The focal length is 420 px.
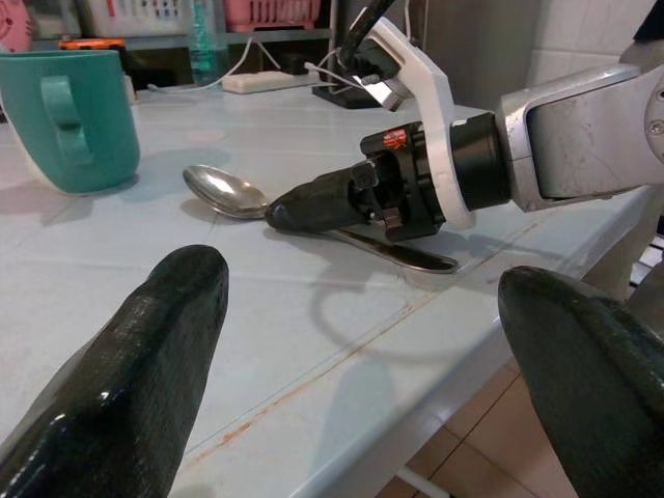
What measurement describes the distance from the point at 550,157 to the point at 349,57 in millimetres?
99

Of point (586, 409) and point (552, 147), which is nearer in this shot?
point (586, 409)

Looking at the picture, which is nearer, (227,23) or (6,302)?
(6,302)

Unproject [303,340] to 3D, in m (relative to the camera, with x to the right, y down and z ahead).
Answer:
(-0.014, 0.039, 0.174)

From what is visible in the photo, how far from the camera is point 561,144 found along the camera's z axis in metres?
0.173

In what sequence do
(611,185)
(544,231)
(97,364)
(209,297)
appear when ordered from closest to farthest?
1. (97,364)
2. (209,297)
3. (611,185)
4. (544,231)

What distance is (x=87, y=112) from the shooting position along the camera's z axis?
272mm

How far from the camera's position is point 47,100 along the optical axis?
25.3 cm

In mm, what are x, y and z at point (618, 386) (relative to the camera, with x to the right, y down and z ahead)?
(41, 20, 60)

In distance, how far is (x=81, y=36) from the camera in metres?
0.675

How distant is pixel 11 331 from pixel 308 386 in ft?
0.428

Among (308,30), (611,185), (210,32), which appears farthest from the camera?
(308,30)

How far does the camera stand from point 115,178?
0.309 m

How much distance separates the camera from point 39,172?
0.293 metres

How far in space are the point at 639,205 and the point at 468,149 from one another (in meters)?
0.196

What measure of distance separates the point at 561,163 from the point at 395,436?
129 mm

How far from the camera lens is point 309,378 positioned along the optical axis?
0.157 meters

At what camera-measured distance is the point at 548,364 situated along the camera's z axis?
0.259 ft

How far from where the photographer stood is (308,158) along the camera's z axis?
0.376 metres

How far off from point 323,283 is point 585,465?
146 millimetres

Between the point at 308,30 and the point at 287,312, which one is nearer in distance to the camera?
the point at 287,312

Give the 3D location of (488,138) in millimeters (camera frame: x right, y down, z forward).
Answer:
(69, -49, 189)

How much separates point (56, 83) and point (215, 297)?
24.4cm
